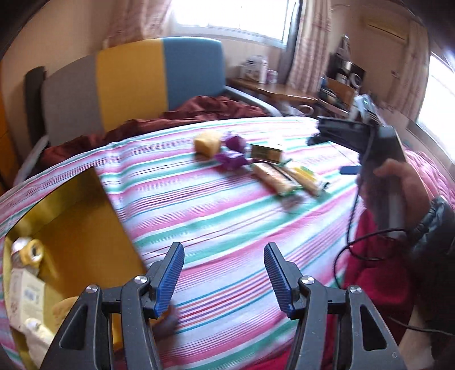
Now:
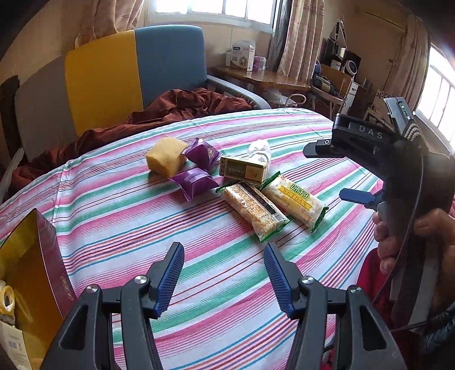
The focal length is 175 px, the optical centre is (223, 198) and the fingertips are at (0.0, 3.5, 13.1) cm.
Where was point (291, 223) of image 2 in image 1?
[302, 190]
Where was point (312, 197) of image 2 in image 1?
[317, 175]
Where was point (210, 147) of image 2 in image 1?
[241, 138]
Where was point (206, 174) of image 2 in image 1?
[241, 154]
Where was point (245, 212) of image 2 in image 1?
[270, 178]
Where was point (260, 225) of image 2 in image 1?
[282, 185]
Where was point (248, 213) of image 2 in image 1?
[272, 179]
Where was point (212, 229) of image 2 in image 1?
[247, 190]
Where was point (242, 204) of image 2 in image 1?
[268, 173]
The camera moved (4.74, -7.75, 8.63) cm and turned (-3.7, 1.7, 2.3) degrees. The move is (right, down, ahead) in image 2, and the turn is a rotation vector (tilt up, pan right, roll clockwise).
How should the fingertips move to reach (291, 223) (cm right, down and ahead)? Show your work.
In image 1: (302, 190)
Lens distortion: small
Corrected for the turn = (302, 190) rotated by (3.7, -1.7, -2.3) degrees = (296, 176)
Parallax in y = 176 - 223 = -47 px
Pixels from centre = 176 - 198 = -22 px
Depth = (focal length * move down - pixels from centre * move ahead) / parallax = (175 * (-7.75) - (-22) * 8.63) / (-47) = (-1356.25 - (-189.86)) / (-47) = -1166.39 / (-47) = 24.8 cm
Right of the camera ≈ 10.3 cm
Down from the camera ≈ 3.8 cm
Offset = (right, down, depth) - fingertips = (10.3, 3.8, 24.8) - (0.0, 3.5, 13.1) = (10.3, 0.3, 11.7) cm
Would closing now pinch that exact spot? no
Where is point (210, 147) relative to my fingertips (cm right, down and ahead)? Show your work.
In image 1: (241, 138)
Lens distortion: too large to triangulate
Depth ≈ 29.2 cm
Right of the camera ≈ -2.3 cm
Down from the camera ≈ -8.8 cm
Offset = (right, down, depth) - fingertips = (-2.3, -8.8, 29.2) - (0.0, 3.5, 13.1) = (-2.3, -12.3, 16.1) cm
Would closing now pinch that exact spot? no
